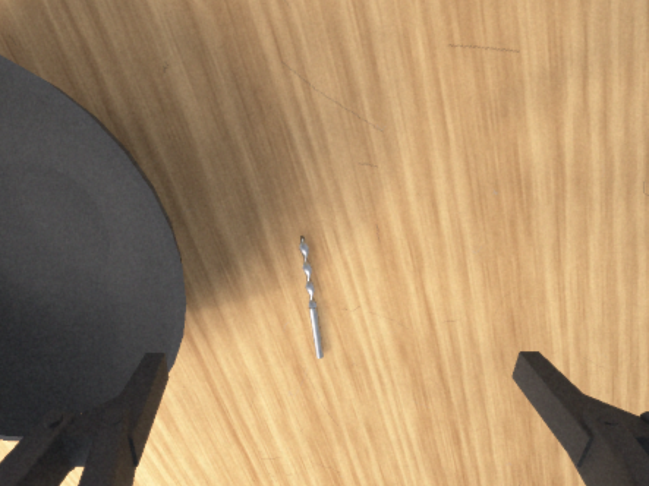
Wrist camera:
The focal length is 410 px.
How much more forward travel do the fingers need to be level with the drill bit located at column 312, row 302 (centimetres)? Close to 6.7cm.
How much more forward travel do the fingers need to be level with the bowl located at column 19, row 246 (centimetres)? Close to 7.3cm.
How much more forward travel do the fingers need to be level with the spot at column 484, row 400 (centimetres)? Close to 6.4cm.
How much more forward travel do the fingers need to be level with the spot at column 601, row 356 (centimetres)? Close to 6.2cm.
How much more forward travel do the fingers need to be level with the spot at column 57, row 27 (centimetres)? Close to 7.6cm.
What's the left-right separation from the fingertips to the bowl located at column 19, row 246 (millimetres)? Approximately 140mm to the left.
